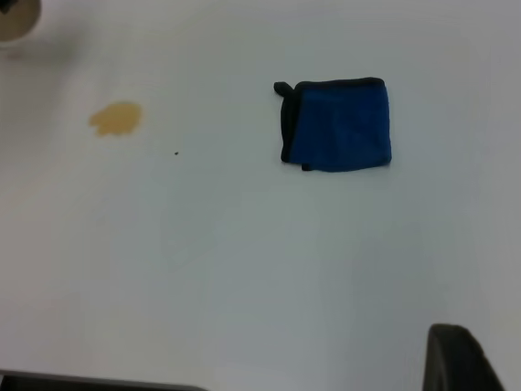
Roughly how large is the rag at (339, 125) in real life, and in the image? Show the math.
Real size ≈ 11.4 cm
Edges: (281, 128), (390, 123)
Size in the image = sqrt((390 - 281)^2 + (128 - 123)^2) = 109 px
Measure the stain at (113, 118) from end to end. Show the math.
Real size ≈ 5.8 cm
Edges: (88, 120), (141, 117)
Size in the image = sqrt((141 - 88)^2 + (120 - 117)^2) = 53 px
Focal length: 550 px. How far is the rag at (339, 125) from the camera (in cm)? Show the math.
Distance from the camera = focal length * real size / size in the image = 550 * 11.4 / 109 = 57.5 cm
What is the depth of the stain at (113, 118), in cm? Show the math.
Distance from the camera = focal length * real size / size in the image = 550 * 5.8 / 53 = 60.2 cm
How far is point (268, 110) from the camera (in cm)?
61.5
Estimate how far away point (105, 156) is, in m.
0.591
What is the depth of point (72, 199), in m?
0.567
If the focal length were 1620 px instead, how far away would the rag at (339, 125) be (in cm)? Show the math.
Distance from the camera = focal length * real size / size in the image = 1620 * 11.4 / 109 = 169.4 cm
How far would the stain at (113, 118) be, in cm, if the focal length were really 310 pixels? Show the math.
Distance from the camera = focal length * real size / size in the image = 310 * 5.8 / 53 = 33.9 cm
